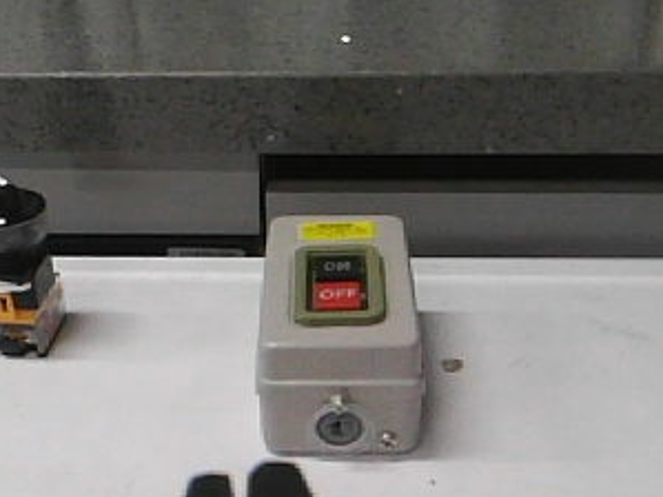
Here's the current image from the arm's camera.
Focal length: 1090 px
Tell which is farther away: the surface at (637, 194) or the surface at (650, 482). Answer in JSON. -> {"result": "surface at (637, 194)"}
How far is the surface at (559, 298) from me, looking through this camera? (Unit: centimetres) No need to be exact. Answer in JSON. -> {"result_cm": 49}
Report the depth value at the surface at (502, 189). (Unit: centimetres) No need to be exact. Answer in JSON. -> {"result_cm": 51}
